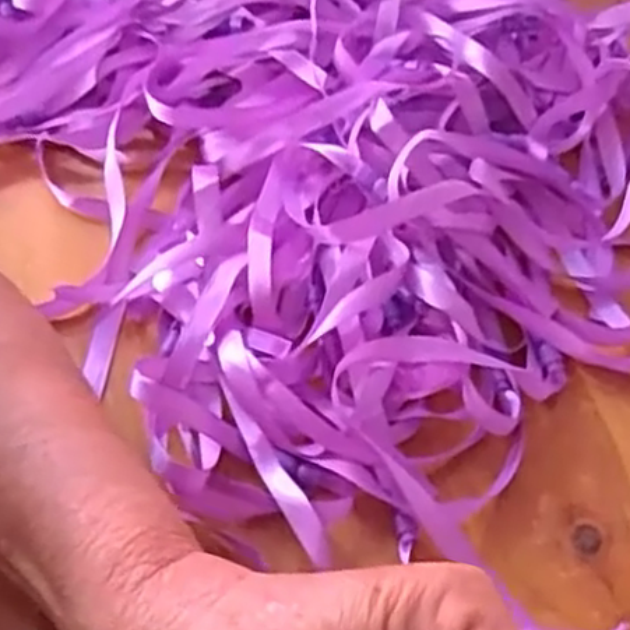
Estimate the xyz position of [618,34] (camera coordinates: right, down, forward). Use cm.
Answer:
(15.0, -13.8, 47.3)

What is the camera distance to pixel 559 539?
339mm

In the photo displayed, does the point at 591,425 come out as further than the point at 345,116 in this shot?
No

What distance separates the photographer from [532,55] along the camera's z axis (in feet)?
1.532

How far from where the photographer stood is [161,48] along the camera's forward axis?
476 mm

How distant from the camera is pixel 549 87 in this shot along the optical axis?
1.498ft

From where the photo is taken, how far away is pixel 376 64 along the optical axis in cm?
43.9

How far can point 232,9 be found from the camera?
477 millimetres

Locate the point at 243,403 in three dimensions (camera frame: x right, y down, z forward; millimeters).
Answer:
(-27, 33, 358)

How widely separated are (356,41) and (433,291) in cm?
15.1

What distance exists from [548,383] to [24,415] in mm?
199

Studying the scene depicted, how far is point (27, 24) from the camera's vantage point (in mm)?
497

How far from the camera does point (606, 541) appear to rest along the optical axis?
0.339m

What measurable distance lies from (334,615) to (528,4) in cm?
34.8

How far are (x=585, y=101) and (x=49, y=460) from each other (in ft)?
1.012

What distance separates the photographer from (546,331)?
0.381 metres

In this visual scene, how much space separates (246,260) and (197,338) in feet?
0.123

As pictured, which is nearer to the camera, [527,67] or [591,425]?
[591,425]

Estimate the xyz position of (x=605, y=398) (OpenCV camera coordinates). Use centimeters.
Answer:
(11.8, 3.4, 38.0)

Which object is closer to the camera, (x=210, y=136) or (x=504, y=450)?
(x=504, y=450)

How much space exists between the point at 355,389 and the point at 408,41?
0.568ft
